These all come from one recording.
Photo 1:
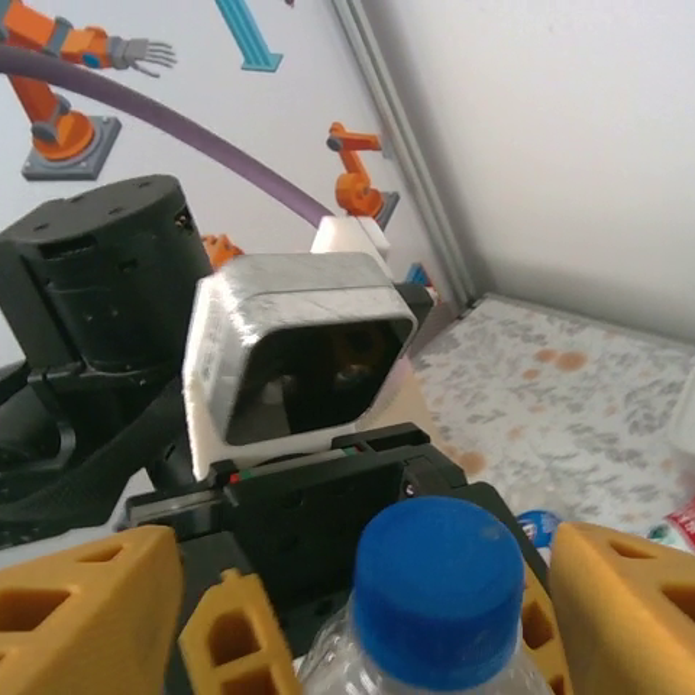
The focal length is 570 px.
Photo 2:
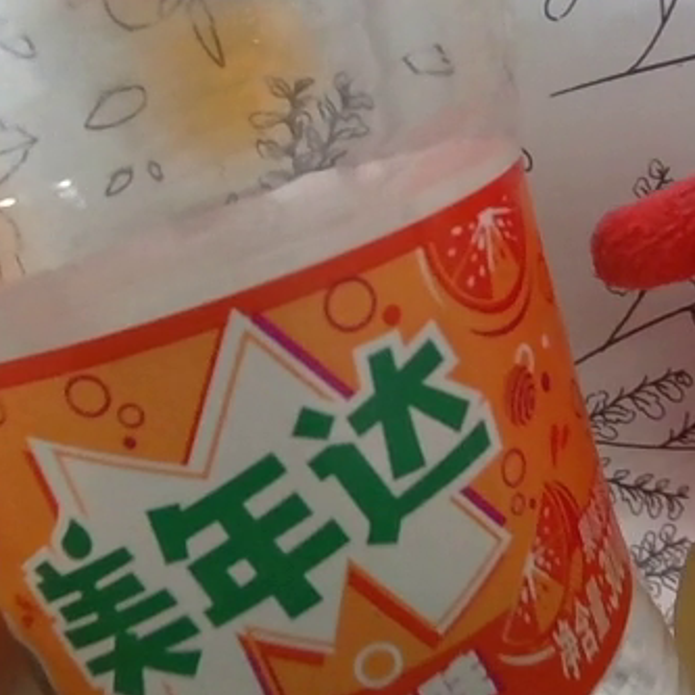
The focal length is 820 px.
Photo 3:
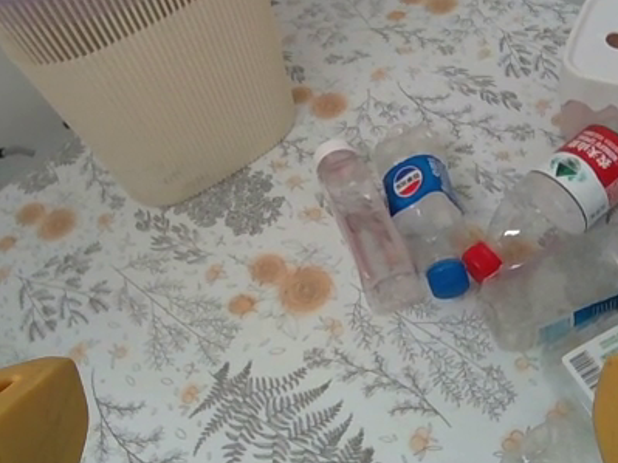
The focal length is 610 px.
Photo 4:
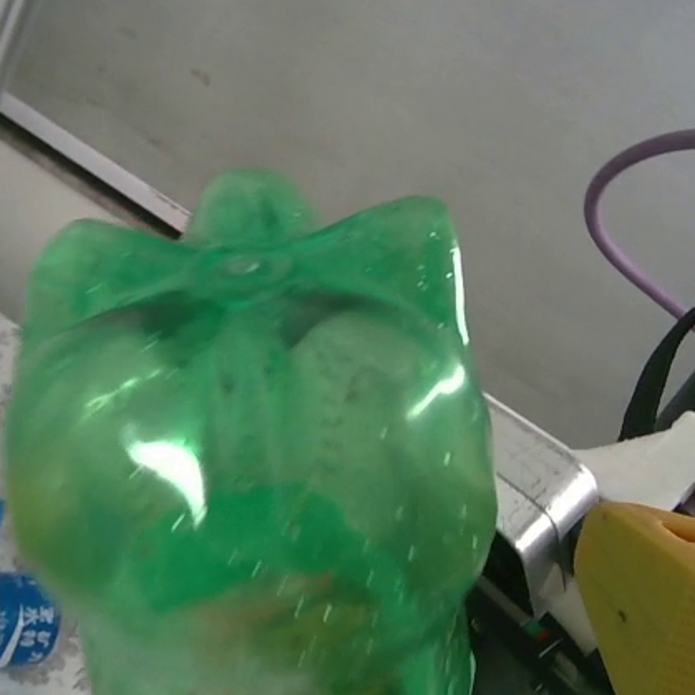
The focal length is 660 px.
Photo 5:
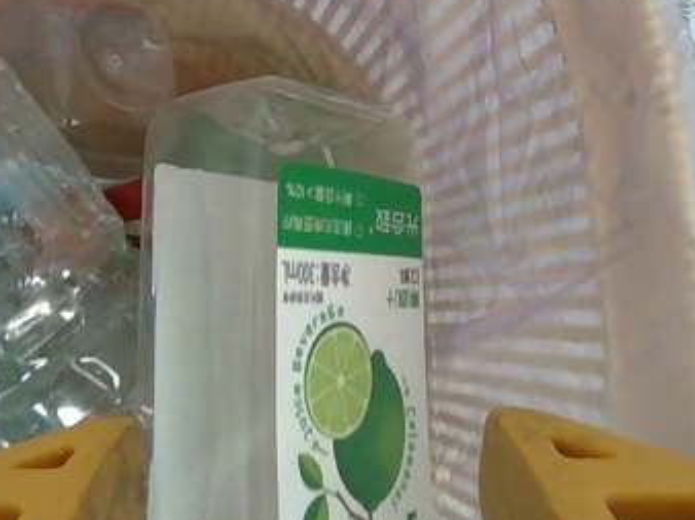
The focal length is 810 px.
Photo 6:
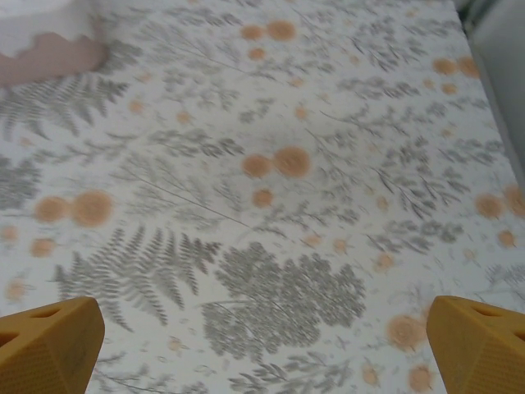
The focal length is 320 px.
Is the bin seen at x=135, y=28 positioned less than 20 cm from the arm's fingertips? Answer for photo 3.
no
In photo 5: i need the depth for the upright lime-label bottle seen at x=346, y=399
17.0 cm
